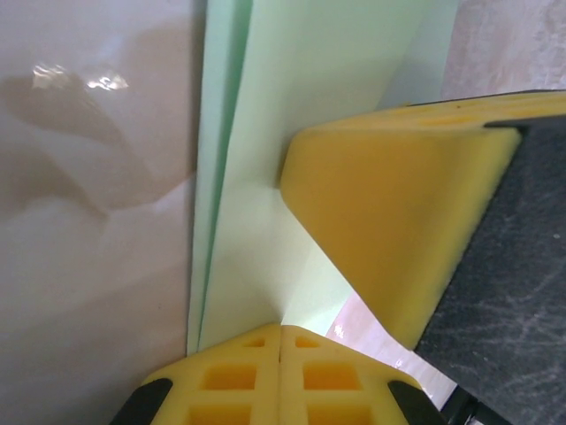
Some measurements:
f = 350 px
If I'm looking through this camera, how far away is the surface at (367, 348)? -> 5.7in.
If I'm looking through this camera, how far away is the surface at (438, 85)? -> 4.5in.
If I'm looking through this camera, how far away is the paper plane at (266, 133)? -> 2.7in.
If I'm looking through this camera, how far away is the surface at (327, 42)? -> 2.9in.
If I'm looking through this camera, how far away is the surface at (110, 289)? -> 2.2in.
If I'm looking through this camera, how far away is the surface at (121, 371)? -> 2.5in.
